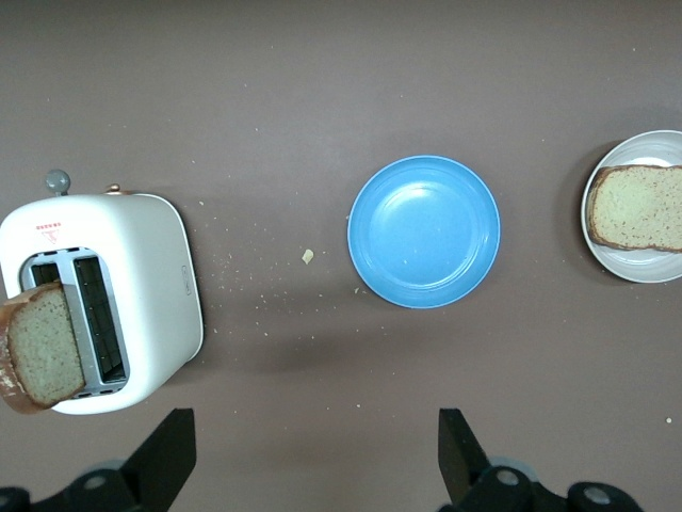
Panning which way, left or right, would be a mistake if you want the toaster centred in the shot?
Answer:
right
If the toaster were shoved to the right across the picture, would it head toward the edge or the middle?
Answer:
the middle
